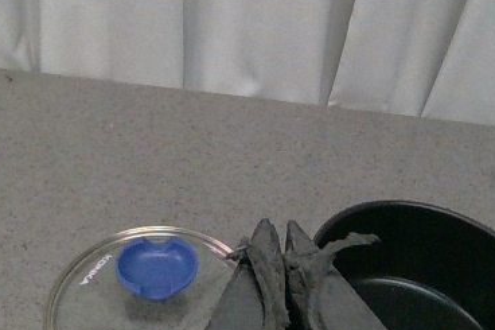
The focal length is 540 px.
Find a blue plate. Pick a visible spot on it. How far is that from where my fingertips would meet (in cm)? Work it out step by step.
Where the fingertips would meet: at (275, 238), depth ≈ 10.2 cm
Blue plate: at (155, 270), depth ≈ 40.3 cm
Forward = object depth - fingertip depth = 40.3 - 10.2 = 30.1 cm
Right of the fingertips ≈ -6.0 cm
Down from the fingertips ≈ 7.9 cm
Total distance = √(forward² + right² + down²) = √(30.1² + (-6.0)² + 7.9²) = 31.7 cm
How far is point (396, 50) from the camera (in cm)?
66.5
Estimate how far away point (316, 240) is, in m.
0.39
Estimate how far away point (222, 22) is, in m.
0.69
